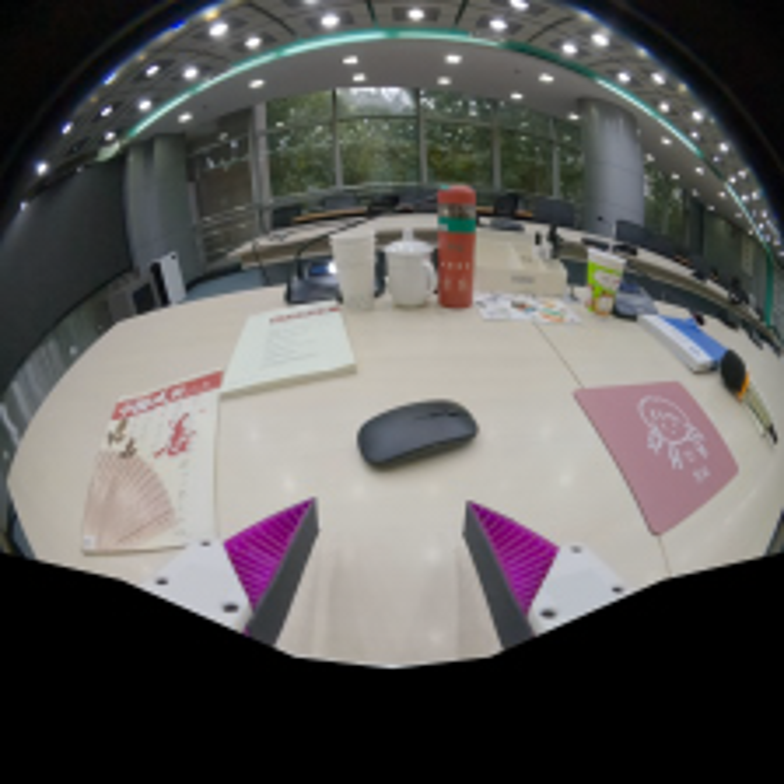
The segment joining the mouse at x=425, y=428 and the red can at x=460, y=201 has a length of 38.2 centimetres.
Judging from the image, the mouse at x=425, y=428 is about 10.4 centimetres long.
